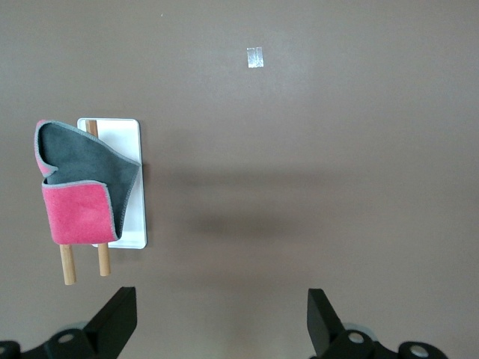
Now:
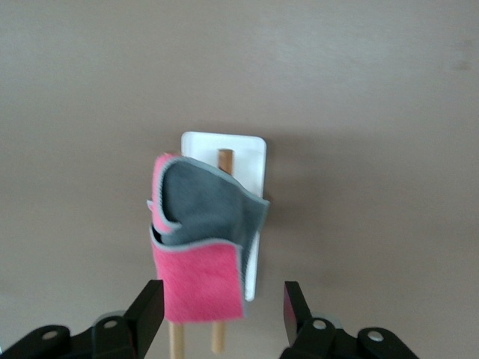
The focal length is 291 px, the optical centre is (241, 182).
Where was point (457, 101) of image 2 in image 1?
[260, 86]
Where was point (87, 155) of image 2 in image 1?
[5, 141]
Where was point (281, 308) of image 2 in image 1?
[170, 254]
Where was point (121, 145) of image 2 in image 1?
[32, 132]
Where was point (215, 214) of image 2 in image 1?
[85, 162]
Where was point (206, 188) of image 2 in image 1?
[75, 144]
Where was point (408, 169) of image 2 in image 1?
[239, 135]
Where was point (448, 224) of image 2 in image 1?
[273, 173]
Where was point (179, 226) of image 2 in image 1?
[56, 168]
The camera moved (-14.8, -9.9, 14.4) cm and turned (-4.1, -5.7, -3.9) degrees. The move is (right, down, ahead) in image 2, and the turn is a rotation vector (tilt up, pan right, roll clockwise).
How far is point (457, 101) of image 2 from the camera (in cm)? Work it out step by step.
In image 1: (260, 86)
Lens distortion: small
Without the rotation = (260, 86) rotated by (4.1, 5.7, 3.9) degrees = (298, 63)
Shift in x = 298 − 457 = -159 px
Pixels from centre = 298 − 241 = 57 px
Depth = (focal length × move right − pixels from centre × move ahead) / shift = (291 × (-14.8) − 57 × 14.4) / (-159) = (-4306.8 − 820.8) / (-159) = -5127.6 / (-159) = 32.2 cm
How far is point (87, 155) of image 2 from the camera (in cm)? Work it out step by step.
In image 1: (5, 141)
Lens distortion: small
Without the rotation = (5, 141) rotated by (4.1, 5.7, 3.9) degrees = (50, 109)
Shift in y = 109 − 155 = -46 px
Pixels from centre = 109 − 182 = -73 px
Depth = (focal length × move down − pixels from centre × move ahead) / shift = (291 × (-9.9) − (-73) × 14.4) / (-46) = (-2880.9 − (-1051.2)) / (-46) = -1829.7 / (-46) = 39.8 cm
